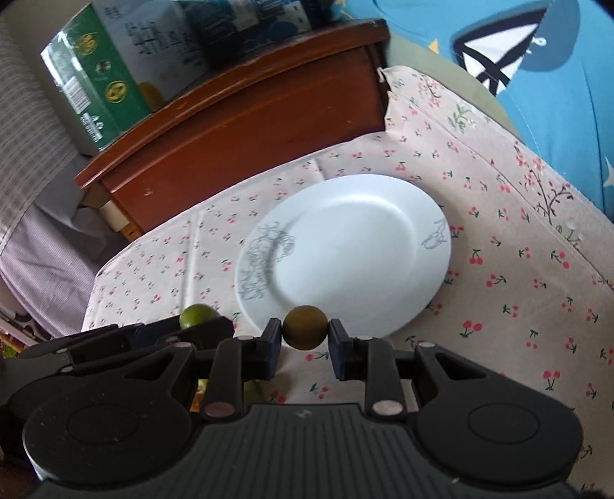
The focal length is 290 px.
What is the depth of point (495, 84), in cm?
14.1
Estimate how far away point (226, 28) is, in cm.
41.2
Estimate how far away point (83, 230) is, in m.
0.492
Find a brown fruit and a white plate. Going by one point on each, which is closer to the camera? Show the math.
Brown fruit: at (306, 323), depth ~ 13.5 cm
White plate: at (359, 248), depth ~ 26.0 cm
Comparison: 13.5 < 26.0
Closer to the camera: brown fruit
